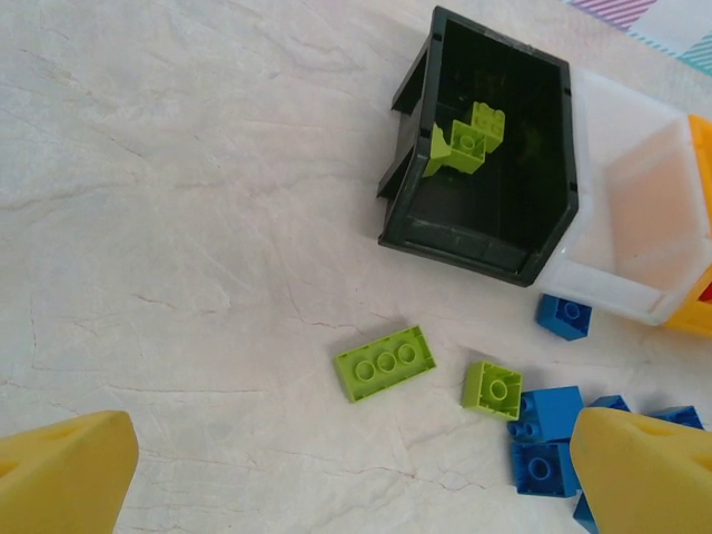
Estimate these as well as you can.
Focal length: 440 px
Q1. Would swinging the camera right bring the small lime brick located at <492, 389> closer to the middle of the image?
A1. yes

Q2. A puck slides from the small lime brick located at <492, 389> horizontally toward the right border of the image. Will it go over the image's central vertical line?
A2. no

